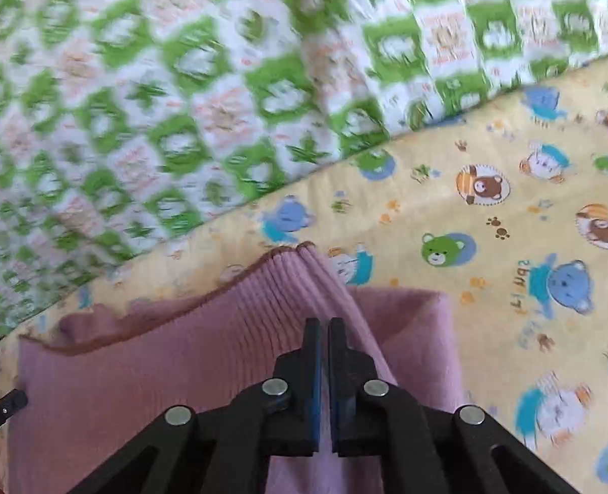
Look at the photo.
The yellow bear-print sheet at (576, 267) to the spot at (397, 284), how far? About 9.3 centimetres.
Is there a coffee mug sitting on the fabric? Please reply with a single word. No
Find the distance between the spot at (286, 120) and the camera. About 18.8 centimetres.
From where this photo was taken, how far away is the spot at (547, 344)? About 9.6 centimetres.
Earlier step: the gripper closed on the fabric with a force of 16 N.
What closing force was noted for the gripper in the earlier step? The gripper closed with a force of 16 N.
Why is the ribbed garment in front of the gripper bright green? It's actually pinkish-purple, not green.
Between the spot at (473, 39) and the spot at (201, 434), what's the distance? About 23.8 centimetres.
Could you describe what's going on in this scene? A black gripper is positioned over a folded, ribbed pinkish-purple piece of clothing. The clothing lies on a pale yellow fabric printed with cartoon animals, and a green-and-white patterned fabric stretches across the top.
